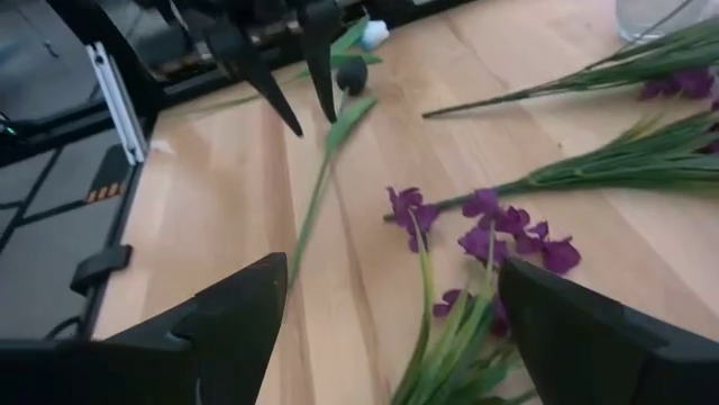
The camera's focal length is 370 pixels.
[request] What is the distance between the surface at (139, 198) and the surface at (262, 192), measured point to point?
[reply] 159 millimetres.
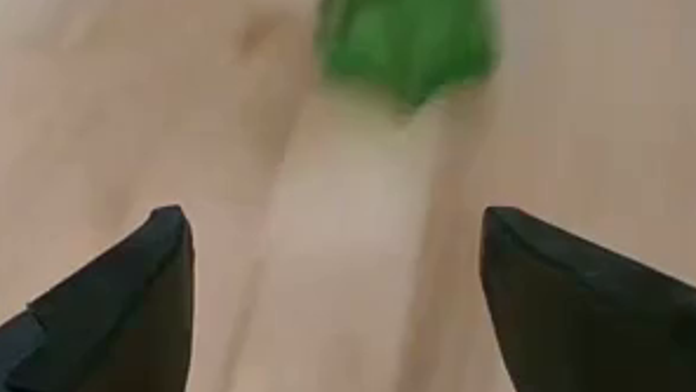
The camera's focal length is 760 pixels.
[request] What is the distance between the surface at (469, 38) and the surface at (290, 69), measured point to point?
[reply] 67 millimetres.
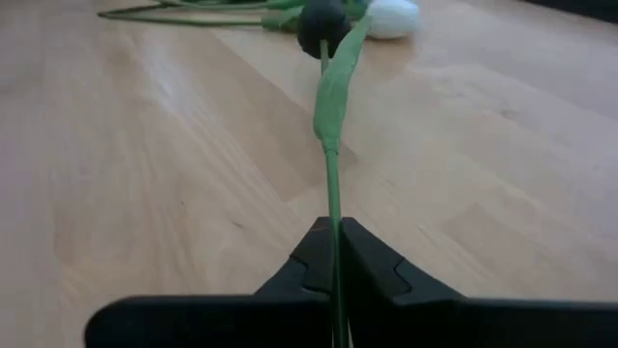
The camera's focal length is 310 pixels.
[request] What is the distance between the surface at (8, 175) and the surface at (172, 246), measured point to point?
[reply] 118 millimetres.
